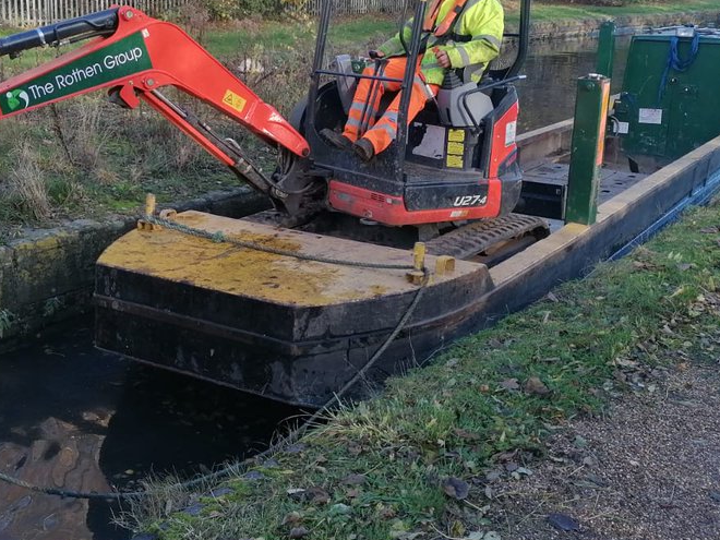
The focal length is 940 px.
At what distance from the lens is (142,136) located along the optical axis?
9.06 meters

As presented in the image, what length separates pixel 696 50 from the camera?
38.4ft

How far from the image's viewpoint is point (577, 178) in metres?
7.35

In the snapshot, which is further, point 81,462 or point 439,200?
point 439,200

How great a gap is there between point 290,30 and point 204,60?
1328cm

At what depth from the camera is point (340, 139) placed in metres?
6.29

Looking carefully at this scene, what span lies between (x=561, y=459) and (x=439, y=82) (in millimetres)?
2868

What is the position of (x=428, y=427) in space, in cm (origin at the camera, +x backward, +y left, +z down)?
(-421, -29, 68)

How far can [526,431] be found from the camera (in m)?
4.32

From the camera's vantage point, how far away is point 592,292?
6.28 m

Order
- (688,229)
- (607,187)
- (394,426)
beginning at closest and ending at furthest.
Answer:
(394,426) < (688,229) < (607,187)

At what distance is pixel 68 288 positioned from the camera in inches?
265

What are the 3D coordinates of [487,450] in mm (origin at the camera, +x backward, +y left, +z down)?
(-4161, -540, 765)

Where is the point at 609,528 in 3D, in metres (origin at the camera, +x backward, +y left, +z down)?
(-3.68, -0.93, 0.96)

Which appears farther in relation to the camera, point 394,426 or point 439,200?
point 439,200

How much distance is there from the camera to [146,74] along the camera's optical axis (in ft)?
16.9

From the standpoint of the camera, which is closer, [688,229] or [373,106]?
[373,106]

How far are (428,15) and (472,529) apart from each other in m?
3.62

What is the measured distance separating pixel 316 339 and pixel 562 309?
187 centimetres

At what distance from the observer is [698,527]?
3736 millimetres

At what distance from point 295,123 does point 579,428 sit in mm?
3094

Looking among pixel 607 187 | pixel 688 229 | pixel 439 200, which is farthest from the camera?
pixel 607 187

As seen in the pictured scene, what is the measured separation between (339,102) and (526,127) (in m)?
8.33
